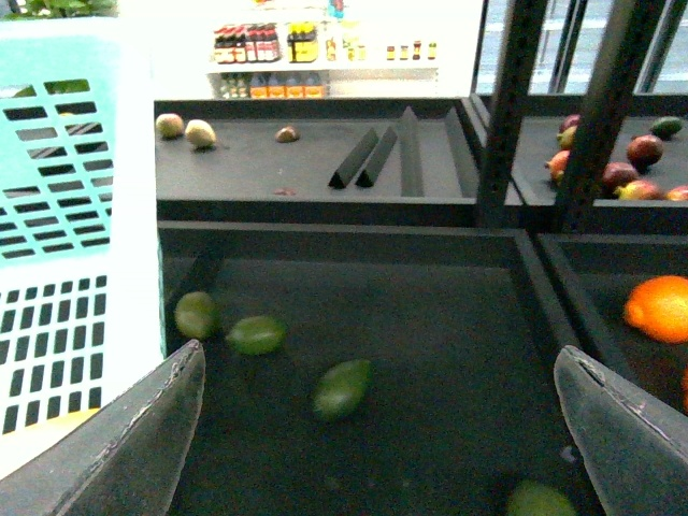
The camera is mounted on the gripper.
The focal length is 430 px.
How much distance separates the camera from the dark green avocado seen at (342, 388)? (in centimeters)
54.8 centimeters
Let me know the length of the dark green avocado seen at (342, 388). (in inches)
3.4 inches
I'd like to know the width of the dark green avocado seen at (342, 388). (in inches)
2.3 inches
